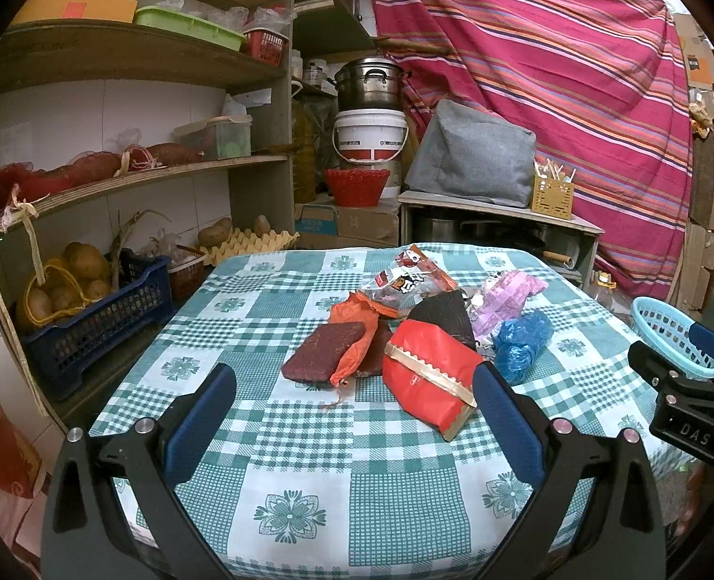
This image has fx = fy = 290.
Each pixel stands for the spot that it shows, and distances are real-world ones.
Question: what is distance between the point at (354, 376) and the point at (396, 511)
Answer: 0.147 m

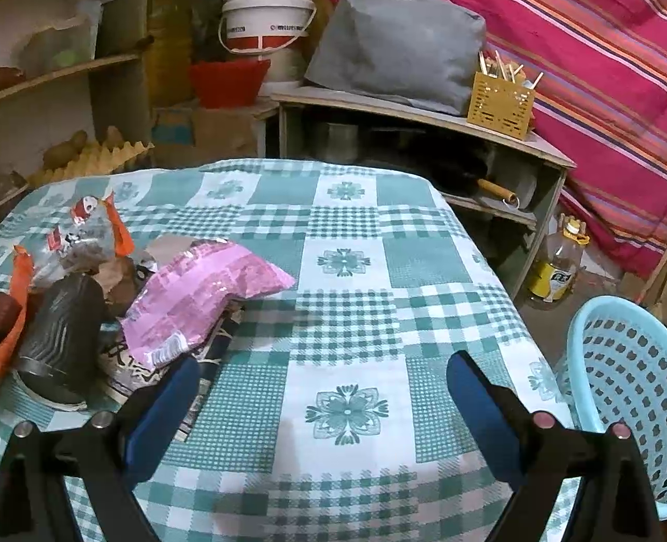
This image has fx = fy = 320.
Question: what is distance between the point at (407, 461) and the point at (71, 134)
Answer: 1.079 m

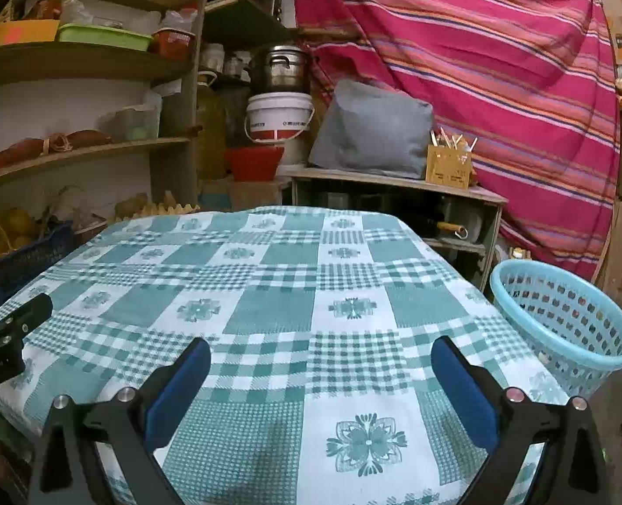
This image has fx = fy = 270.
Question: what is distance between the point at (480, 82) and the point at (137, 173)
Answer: 1.542 m

